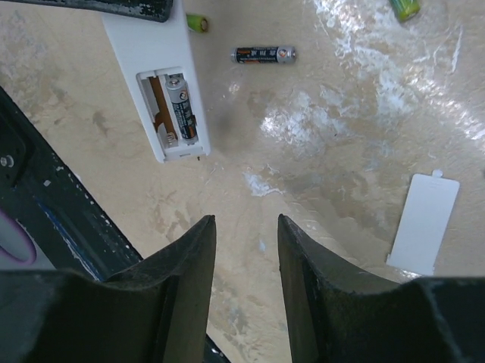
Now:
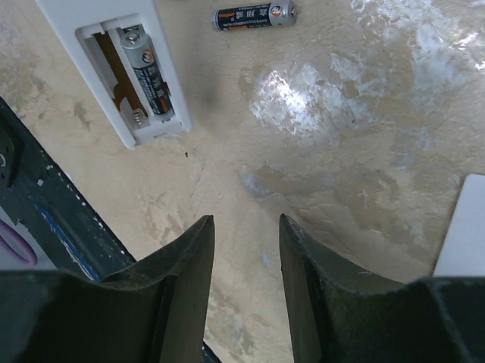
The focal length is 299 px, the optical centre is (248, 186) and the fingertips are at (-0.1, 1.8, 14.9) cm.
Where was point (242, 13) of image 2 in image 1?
[256, 52]
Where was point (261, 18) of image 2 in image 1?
[270, 57]
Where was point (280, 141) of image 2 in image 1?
[279, 148]
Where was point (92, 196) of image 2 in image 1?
[101, 195]
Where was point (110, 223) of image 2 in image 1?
[117, 220]
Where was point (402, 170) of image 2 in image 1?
[370, 171]
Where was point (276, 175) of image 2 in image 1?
[275, 175]
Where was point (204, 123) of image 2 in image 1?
[217, 134]
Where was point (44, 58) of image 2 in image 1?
[68, 72]
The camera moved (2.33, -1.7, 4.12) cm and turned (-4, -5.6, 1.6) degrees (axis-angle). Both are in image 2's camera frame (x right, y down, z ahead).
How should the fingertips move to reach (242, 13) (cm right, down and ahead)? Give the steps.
In image 1: (256, 52)
Lens distortion: small
Without the rotation = (256, 52) rotated by (4, 5.6, -1.6) degrees = (282, 24)
Disparity in x = 282 - 242 = 40 px
Pixels from centre = 282 - 248 = 34 px
Depth = (focal length * move right - pixels from centre * move ahead) / disparity = (299 * 2.33 - 34 * 4.12) / 40 = (696.67 - 140.08) / 40 = 556.59 / 40 = 13.9 cm
Right of the camera = (x - centre x) * depth / focal length = (242 - 248) * 13.9 / 299 = -0.3 cm
Down from the camera = (y - centre y) * depth / focal length = (13 - 186) * 13.9 / 299 = -8.0 cm
Offset = (right, down, depth) - fingertips = (-0.3, -8.0, 13.9) - (-0.1, 1.8, 14.9) = (-0.2, -9.8, -1.0) cm
Between the fingers? no
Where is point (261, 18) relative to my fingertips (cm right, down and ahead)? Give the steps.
In image 1: (270, 57)
Lens distortion: small
Without the rotation = (270, 57) rotated by (4, 5.6, -1.6) degrees = (297, 29)
Disparity in x = 297 - 261 = 36 px
Pixels from centre = 297 - 248 = 49 px
Depth = (focal length * move right - pixels from centre * move ahead) / disparity = (299 * 2.33 - 49 * 4.12) / 36 = (696.67 - 201.88) / 36 = 494.79 / 36 = 13.7 cm
Right of the camera = (x - centre x) * depth / focal length = (261 - 248) * 13.7 / 299 = 0.6 cm
Down from the camera = (y - centre y) * depth / focal length = (18 - 186) * 13.7 / 299 = -7.7 cm
Offset = (right, down, depth) - fingertips = (0.6, -7.7, 13.7) - (-0.1, 1.8, 14.9) = (0.7, -9.5, -1.2) cm
Between the fingers? no
